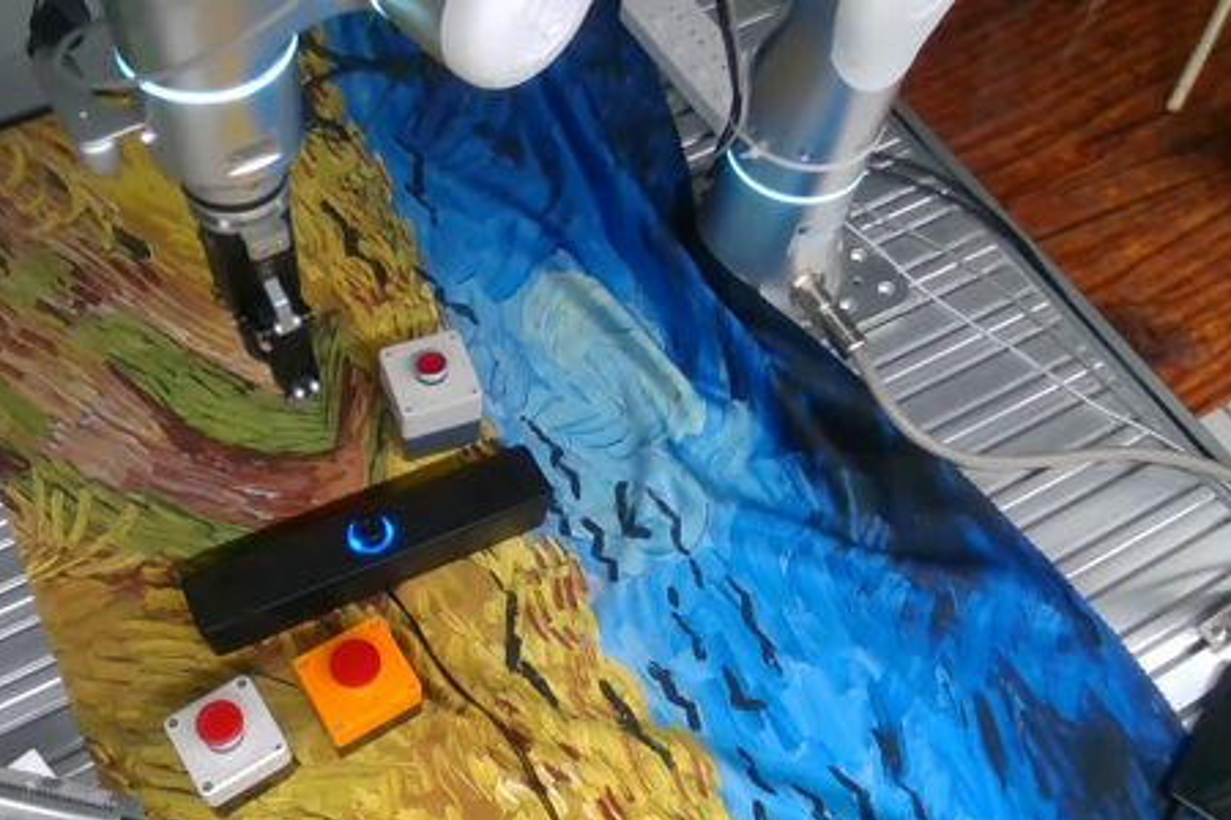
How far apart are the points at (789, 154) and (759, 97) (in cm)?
5.4
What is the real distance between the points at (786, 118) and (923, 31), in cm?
11.9
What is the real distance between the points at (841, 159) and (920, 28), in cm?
13.2
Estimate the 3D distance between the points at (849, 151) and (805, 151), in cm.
3.8
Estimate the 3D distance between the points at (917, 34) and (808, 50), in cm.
7.9
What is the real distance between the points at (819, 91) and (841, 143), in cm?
6.3
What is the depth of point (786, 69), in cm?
98.1
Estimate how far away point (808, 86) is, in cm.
97.5
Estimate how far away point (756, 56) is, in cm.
101.9
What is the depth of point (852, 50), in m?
0.923
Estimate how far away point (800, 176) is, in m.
1.054
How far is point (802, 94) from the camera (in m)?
0.984
